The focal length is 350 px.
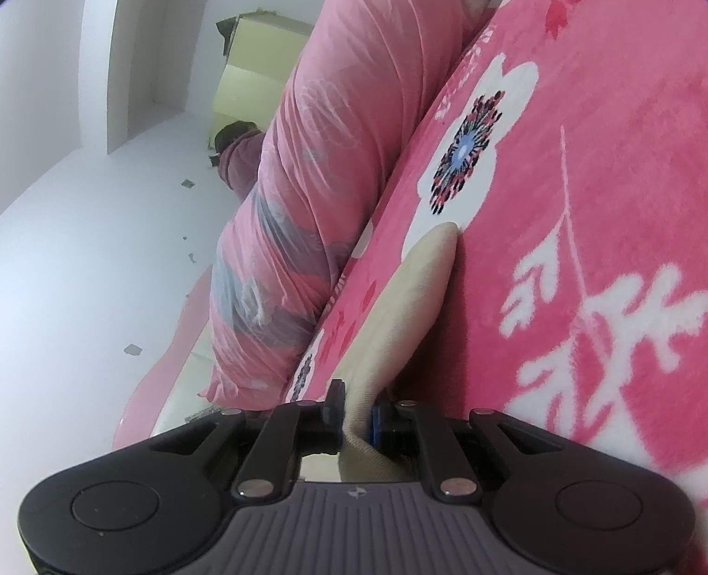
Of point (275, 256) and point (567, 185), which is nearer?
point (567, 185)

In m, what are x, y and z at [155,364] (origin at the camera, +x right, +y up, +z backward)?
(-0.847, -0.318, -1.288)

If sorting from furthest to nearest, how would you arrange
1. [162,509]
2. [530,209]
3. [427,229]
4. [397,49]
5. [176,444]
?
[397,49] > [427,229] > [530,209] > [176,444] > [162,509]

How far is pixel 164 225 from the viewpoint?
69.21 inches

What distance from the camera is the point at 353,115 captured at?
521mm

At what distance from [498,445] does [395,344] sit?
2.98 inches

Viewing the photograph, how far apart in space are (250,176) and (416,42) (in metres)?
0.790

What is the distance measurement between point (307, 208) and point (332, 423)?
1.937 ft

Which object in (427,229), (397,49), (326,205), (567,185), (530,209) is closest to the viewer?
(567,185)

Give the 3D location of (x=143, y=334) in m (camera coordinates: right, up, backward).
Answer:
(-0.962, -0.200, -1.372)

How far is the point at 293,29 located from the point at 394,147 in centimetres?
168.9

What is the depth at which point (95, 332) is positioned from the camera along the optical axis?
50.21 inches

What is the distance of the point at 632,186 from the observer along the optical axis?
83 mm

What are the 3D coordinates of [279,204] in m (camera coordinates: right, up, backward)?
(-0.144, 0.161, -0.651)

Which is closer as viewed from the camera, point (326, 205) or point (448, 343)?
point (448, 343)

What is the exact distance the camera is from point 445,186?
1.048ft

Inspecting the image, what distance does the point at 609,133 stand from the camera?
0.335 feet

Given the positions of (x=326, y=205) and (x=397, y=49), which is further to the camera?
(x=326, y=205)

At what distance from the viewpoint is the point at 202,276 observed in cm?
162.9

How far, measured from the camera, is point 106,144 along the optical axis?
5.968 feet

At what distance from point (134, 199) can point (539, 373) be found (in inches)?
88.94

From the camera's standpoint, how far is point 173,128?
2.286 metres

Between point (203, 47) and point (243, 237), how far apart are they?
229.2 cm
